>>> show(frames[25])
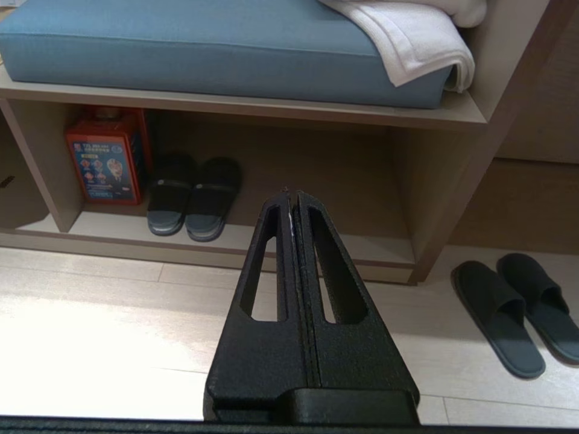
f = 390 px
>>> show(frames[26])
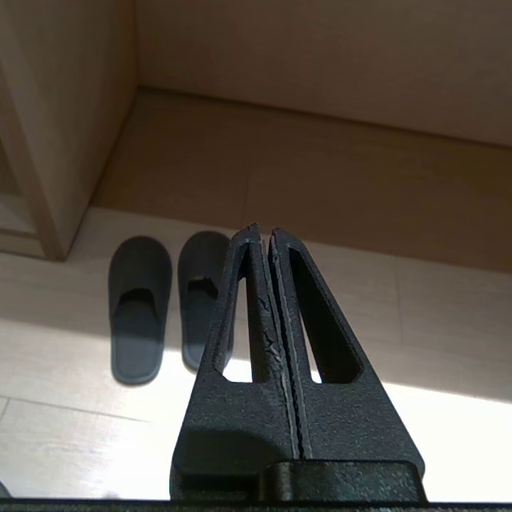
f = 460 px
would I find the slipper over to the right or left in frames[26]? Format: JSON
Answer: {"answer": "left"}
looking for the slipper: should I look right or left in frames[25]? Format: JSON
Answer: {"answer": "right"}
